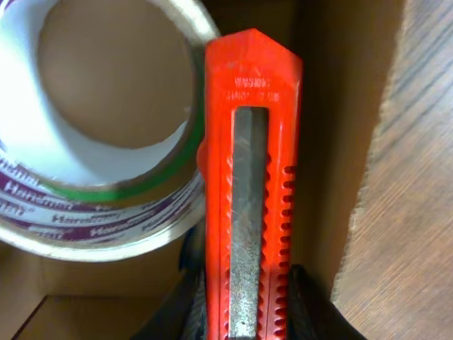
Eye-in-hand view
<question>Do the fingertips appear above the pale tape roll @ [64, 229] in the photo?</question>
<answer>No.</answer>
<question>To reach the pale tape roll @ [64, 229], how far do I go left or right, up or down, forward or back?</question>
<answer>6 centimetres to the left; 1 centimetre up; 2 centimetres forward.</answer>
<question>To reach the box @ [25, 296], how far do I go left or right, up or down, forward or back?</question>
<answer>14 centimetres to the left; 8 centimetres down; 7 centimetres forward.</answer>
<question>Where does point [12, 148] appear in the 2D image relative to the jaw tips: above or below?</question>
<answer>Point [12, 148] appears above the jaw tips in the 2D image.</answer>
